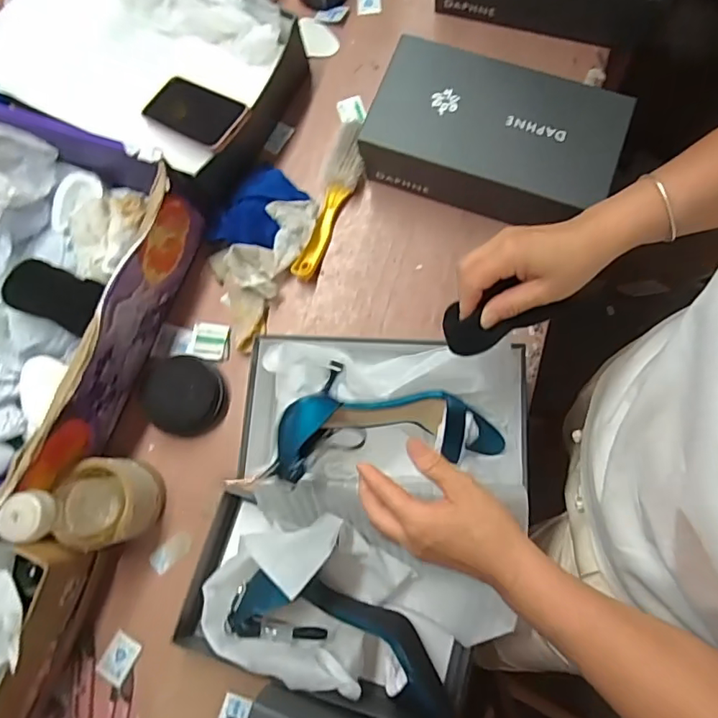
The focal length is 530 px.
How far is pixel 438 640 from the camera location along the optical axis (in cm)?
58.4

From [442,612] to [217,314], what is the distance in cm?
46.6

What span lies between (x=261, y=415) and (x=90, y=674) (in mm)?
334

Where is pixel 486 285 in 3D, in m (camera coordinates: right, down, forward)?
(0.104, -0.061, 0.424)

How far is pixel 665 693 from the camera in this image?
1.073ft

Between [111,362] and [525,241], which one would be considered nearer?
[525,241]

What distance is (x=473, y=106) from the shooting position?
603 millimetres

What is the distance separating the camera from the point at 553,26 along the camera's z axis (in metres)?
0.711

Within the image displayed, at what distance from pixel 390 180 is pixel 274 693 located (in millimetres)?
586

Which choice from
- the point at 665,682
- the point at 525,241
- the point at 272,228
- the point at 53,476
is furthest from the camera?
the point at 272,228

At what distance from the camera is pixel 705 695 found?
1.044 ft

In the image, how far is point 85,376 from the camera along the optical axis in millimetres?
571

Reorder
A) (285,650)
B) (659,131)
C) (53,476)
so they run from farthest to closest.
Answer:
(659,131) > (53,476) > (285,650)

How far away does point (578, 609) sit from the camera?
1.197 ft

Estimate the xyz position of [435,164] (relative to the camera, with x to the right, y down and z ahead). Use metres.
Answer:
(0.092, -0.232, 0.611)

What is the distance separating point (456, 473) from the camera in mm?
423

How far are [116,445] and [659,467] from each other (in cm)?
58.0

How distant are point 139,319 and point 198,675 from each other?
0.398 meters

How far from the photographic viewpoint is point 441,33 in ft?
2.516

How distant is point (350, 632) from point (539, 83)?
64.5cm

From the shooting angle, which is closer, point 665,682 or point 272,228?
point 665,682

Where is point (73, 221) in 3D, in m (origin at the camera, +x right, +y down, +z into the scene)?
(-0.331, -0.164, 0.648)

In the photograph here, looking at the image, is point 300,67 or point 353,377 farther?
point 300,67
